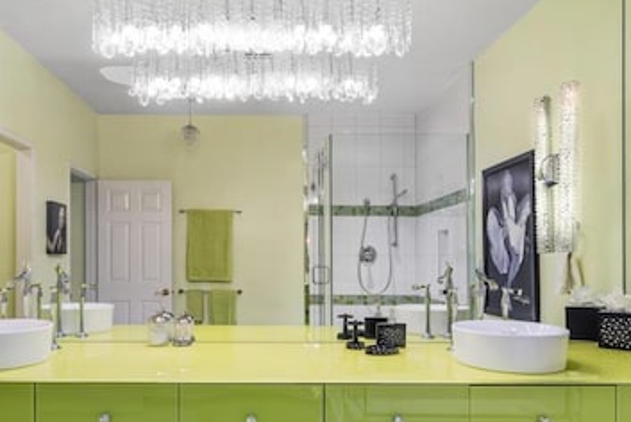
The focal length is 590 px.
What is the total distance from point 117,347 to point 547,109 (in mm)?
1983

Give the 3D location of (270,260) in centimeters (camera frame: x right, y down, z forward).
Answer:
(-18, 20, 232)

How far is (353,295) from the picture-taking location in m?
2.36

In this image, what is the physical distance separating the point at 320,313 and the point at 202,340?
19.2 inches

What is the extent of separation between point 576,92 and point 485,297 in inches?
35.8

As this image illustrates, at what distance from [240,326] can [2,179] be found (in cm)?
114

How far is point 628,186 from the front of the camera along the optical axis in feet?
8.27

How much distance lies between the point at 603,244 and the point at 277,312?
52.7 inches

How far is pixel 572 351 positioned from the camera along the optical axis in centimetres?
232

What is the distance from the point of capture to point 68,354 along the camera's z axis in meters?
2.07

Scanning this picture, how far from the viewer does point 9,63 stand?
2367 millimetres

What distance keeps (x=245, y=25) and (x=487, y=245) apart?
130cm

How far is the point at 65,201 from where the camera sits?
2.26 meters

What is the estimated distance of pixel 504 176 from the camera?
2.50 meters

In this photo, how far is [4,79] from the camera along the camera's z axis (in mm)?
2347

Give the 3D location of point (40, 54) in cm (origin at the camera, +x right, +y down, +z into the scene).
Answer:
(-112, -63, 236)

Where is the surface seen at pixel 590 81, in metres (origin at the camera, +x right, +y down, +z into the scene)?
(1.10, -0.51, 2.57)

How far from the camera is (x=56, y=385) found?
168cm
